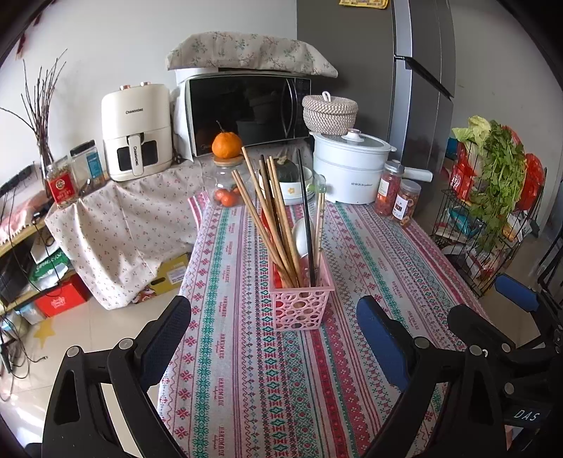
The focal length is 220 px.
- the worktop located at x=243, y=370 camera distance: 0.249 m
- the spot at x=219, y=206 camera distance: 0.589 m
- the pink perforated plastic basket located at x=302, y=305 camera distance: 0.265 m
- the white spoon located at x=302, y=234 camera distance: 0.290 m
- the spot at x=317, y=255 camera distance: 0.294 m
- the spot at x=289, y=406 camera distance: 0.207 m
